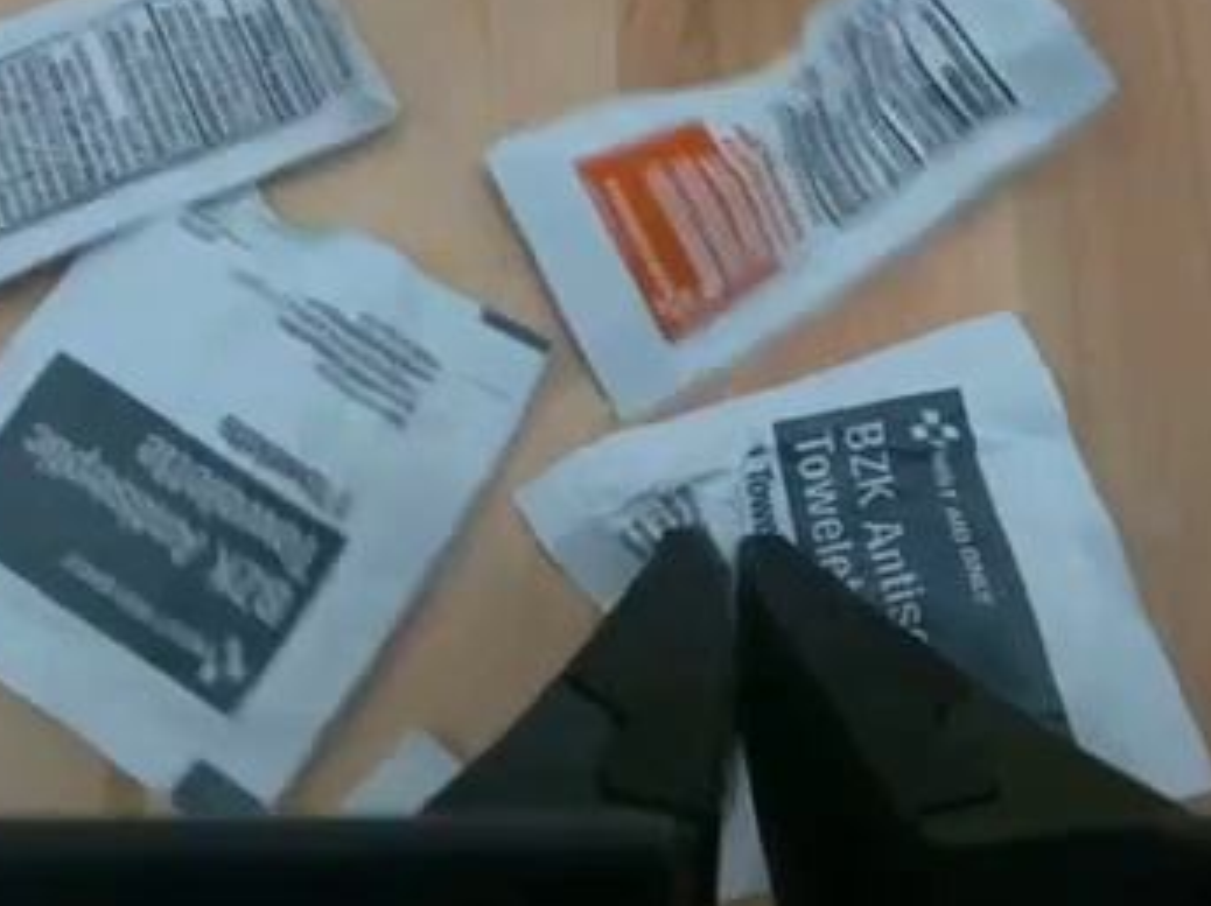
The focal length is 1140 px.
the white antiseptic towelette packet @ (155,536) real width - 4.5 cm
